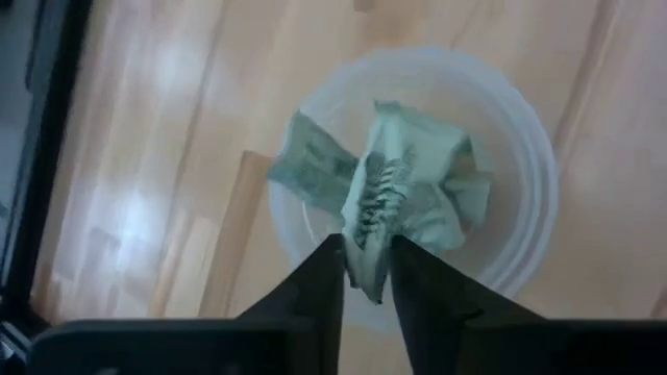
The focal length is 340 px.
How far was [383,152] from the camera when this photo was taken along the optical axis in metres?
0.103

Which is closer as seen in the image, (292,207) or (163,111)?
(292,207)

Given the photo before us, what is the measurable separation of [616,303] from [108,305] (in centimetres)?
32.8

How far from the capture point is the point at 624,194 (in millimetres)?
142

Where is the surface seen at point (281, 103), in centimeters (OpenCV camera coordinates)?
(-3.3, -5.3, 20.6)

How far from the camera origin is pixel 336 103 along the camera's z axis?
142mm

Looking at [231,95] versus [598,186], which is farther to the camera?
[231,95]

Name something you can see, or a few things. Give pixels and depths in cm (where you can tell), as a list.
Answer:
- crumpled green-white packet (401, 193): 9.8 cm
- clear tub (521, 177)

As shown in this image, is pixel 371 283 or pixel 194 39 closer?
pixel 371 283

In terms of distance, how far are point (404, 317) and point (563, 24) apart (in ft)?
0.494

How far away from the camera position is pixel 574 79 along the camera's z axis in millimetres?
149

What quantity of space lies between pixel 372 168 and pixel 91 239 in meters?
0.277

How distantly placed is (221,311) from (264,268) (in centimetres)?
4.7

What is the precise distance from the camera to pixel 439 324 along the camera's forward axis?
0.224ft

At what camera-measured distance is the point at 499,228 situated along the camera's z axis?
160 mm

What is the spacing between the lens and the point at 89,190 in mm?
275

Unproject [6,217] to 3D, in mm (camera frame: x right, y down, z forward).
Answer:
(-287, 23, 291)

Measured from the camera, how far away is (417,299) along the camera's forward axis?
8.0 centimetres
